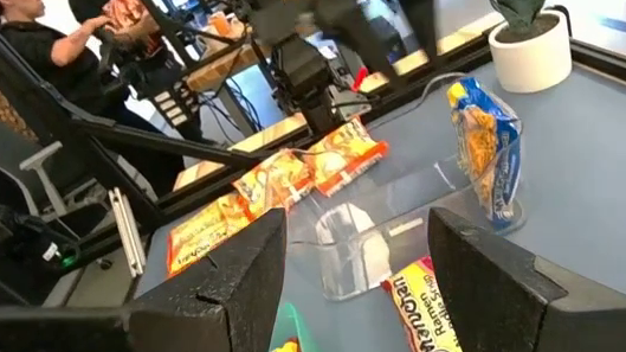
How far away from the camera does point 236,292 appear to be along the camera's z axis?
6.5 centimetres

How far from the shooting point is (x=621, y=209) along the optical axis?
0.33 meters

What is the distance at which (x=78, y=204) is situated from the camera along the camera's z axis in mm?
2436

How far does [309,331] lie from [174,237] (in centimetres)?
29.9

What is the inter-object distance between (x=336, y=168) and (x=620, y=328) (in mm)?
492

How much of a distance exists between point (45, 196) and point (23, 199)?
5.81 inches

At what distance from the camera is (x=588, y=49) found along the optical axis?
0.49 metres

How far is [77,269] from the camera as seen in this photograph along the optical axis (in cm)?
77.4

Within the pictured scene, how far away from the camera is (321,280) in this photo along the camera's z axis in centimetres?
43.5

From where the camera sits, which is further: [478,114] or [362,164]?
[362,164]

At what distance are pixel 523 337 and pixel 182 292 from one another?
0.06 meters

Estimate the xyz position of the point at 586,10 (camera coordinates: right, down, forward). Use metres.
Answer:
(1.631, -0.987, 2.171)

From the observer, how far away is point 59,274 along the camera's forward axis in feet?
2.53

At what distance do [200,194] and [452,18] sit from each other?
2935mm

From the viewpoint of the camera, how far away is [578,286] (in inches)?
2.46

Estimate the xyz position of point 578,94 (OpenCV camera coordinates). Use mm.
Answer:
(332, -102, 461)

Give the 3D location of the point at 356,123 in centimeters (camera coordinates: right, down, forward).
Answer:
(7.0, -8.3, 60.6)

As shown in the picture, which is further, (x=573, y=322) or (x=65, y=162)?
(x=65, y=162)

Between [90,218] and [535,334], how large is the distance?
287.5 cm

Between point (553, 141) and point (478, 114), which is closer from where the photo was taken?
point (478, 114)

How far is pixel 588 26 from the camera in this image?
6.620 feet

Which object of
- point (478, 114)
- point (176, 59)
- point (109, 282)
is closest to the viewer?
point (478, 114)

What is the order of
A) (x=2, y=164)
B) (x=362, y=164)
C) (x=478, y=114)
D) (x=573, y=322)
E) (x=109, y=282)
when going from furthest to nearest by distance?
(x=109, y=282) > (x=2, y=164) > (x=362, y=164) > (x=478, y=114) > (x=573, y=322)
